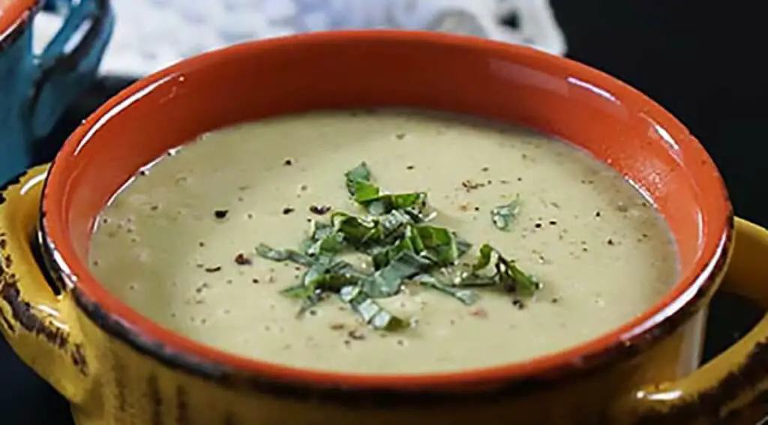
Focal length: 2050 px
depth reading for the green herb leaf at 394,274:
39.0 cm
estimated depth of the chopped basil garnish at 394,256:
39.3 cm
longest side of the chopped basil garnish at 394,256:
5.5 cm
straight-line distance the green herb leaf at 394,274 to the chopped basil garnish at 394,256:
0.5 cm
